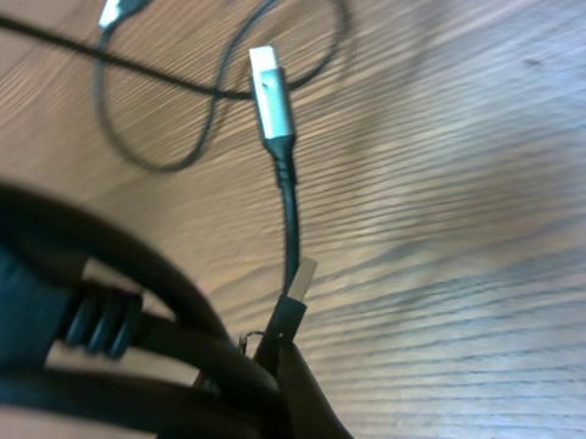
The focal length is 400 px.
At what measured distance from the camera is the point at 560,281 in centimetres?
18.9

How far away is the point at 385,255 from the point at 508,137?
86mm

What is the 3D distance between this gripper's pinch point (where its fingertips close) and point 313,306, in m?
0.165

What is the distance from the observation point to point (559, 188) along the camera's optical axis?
0.185 m

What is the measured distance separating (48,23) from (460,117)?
37.3cm

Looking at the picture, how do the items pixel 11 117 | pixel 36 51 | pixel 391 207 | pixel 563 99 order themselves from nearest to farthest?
pixel 563 99, pixel 391 207, pixel 36 51, pixel 11 117

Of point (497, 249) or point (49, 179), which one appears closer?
point (497, 249)

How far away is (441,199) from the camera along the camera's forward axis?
210 millimetres

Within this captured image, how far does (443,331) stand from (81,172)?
1.111 feet

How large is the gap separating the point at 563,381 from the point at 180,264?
254 mm

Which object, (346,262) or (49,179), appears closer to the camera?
(346,262)

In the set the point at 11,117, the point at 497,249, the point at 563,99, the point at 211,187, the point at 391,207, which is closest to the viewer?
the point at 563,99

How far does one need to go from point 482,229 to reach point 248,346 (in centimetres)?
17.8

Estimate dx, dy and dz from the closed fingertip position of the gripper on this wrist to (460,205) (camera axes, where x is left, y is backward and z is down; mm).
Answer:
(-91, -111, -41)

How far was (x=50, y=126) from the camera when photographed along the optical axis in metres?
0.385

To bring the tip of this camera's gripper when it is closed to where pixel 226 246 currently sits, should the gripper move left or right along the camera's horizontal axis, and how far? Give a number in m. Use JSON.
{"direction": "left", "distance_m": 0.043}

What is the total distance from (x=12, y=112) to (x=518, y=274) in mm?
499

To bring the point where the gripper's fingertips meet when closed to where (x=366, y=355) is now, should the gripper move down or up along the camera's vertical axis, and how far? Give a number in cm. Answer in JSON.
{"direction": "down", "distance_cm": 4.8}

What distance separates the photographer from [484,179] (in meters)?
0.200

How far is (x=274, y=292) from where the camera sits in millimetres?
272

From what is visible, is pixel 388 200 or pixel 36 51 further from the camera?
pixel 36 51

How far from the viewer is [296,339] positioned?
26.8 centimetres

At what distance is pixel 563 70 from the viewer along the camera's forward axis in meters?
0.178

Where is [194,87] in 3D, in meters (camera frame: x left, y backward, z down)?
(0.072, -0.283, -0.096)

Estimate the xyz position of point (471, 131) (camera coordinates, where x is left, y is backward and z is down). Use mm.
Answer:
(-88, -199, -44)

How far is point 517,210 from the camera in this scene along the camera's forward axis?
194 mm

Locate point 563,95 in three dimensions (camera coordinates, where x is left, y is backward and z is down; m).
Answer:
(-0.119, -0.180, -0.055)
